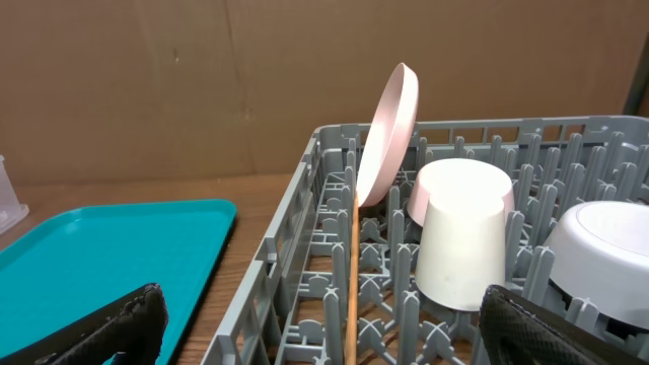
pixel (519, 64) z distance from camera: 54.0cm
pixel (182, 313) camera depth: 32.7cm
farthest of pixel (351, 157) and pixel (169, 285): pixel (351, 157)
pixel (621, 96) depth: 55.4cm
